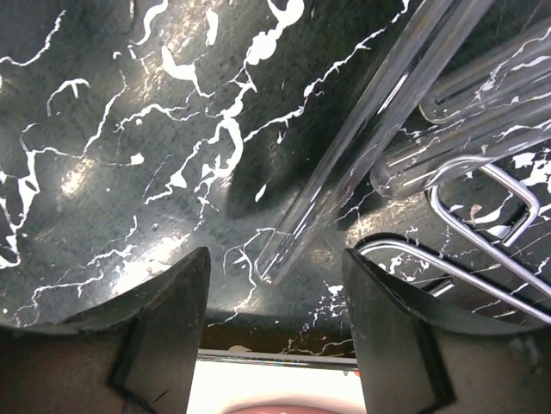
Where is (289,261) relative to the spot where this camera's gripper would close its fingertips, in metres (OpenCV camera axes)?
(0.007, 0.007, 0.025)

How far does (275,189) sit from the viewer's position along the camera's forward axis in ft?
0.504

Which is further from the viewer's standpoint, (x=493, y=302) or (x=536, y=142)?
(x=493, y=302)

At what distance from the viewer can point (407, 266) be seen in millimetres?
165

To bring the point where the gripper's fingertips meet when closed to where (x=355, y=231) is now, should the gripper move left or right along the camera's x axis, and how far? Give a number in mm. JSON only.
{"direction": "right", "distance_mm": 38}

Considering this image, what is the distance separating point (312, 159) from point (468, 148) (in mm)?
62

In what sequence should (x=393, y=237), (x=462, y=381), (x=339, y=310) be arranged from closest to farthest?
1. (x=462, y=381)
2. (x=393, y=237)
3. (x=339, y=310)

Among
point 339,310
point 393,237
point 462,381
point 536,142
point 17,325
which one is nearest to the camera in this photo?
point 462,381

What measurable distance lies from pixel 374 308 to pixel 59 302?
0.213 meters

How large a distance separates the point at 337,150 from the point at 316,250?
2.09 inches

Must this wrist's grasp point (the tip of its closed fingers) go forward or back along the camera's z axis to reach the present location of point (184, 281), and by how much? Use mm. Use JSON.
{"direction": "back", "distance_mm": 40}

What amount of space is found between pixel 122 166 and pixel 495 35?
6.25 inches

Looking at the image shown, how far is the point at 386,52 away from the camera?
0.119 metres

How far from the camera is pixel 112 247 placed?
188 millimetres

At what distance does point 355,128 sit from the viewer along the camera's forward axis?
134mm

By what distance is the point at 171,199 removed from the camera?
165mm

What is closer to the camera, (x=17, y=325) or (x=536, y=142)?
(x=536, y=142)

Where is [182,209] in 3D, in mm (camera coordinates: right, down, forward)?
(-48, -1, 167)

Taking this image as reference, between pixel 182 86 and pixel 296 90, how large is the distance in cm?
4.6

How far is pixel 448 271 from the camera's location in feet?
0.522

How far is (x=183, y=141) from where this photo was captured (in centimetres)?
14.8

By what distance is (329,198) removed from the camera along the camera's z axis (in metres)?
0.152

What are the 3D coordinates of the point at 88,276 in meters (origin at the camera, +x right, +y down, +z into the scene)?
(-0.116, 0.040, 0.203)

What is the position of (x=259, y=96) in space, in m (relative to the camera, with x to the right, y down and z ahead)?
(-0.008, -0.045, 0.133)

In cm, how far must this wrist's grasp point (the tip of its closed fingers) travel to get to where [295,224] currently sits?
2.0

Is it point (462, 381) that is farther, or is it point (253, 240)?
point (253, 240)

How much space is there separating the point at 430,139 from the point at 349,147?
0.031 meters
